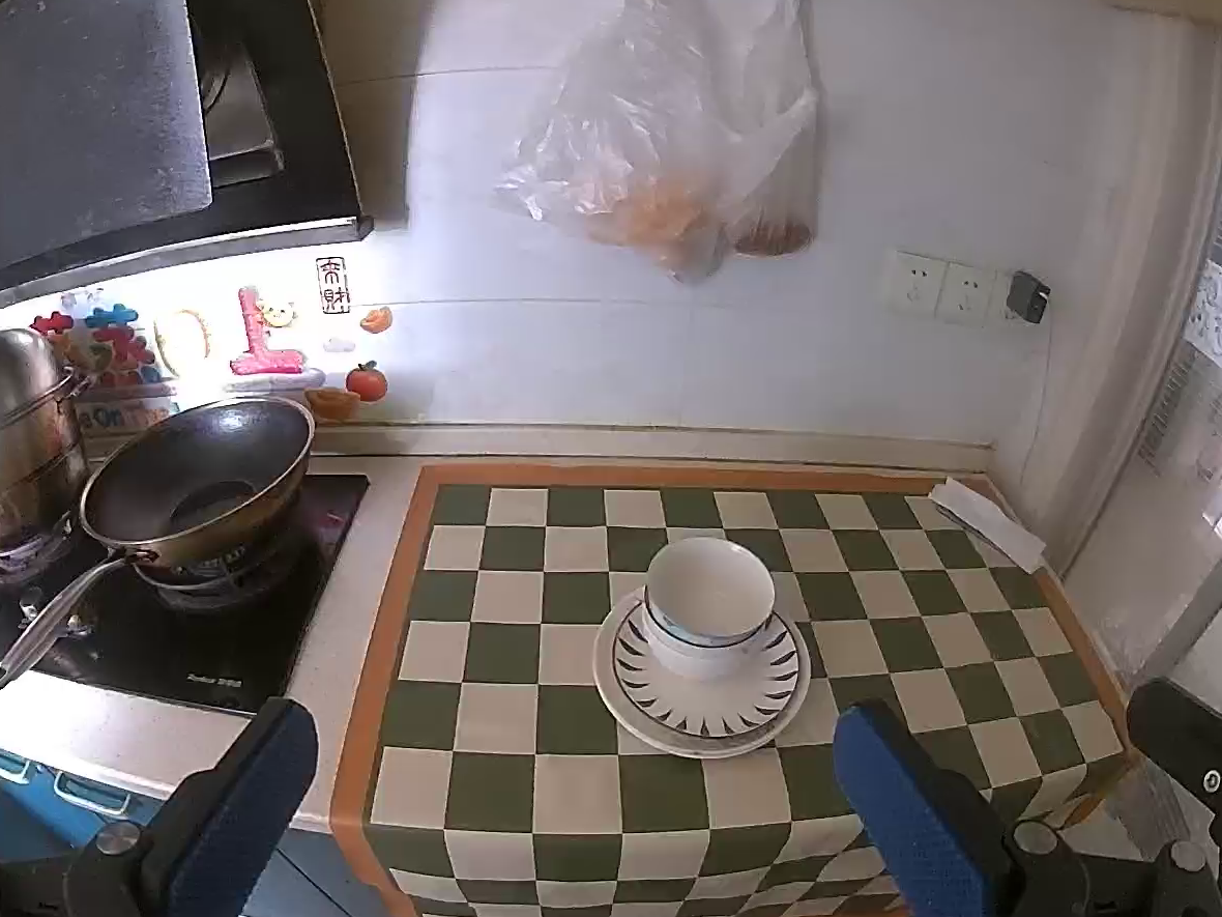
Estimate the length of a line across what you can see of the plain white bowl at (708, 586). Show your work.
Real size ~ 11.7 cm
Edge pixels: (645, 592), (774, 592)
Apparent size = 774 - 645 = 129 px
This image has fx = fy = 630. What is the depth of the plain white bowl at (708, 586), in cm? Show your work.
Depth = focal length * real size / apparent size = 630 * 11.7 / 129 = 57.1 cm
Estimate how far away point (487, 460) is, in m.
0.908
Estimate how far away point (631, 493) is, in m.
0.851
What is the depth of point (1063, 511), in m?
0.780
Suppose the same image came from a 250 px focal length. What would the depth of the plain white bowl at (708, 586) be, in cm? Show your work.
Depth = focal length * real size / apparent size = 250 * 11.7 / 129 = 22.7 cm
